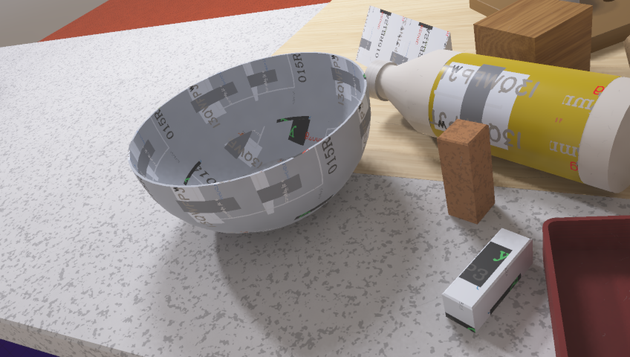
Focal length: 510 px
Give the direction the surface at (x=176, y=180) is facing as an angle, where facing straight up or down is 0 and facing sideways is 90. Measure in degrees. 55°
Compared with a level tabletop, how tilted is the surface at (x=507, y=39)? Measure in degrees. 90°
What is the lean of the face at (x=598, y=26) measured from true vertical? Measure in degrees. 90°
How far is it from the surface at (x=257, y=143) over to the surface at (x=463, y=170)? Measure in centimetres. 18cm
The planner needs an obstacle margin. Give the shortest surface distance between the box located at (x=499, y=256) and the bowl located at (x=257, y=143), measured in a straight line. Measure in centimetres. 9cm
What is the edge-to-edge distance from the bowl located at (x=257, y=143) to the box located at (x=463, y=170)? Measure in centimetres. 5cm
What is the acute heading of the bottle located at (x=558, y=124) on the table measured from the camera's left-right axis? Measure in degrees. 49°
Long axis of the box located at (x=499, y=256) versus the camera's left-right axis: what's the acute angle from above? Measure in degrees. 43°
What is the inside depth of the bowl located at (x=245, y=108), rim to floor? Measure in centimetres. 7cm
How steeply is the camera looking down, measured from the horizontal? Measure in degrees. 34°
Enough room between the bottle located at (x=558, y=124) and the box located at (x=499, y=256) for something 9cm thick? No
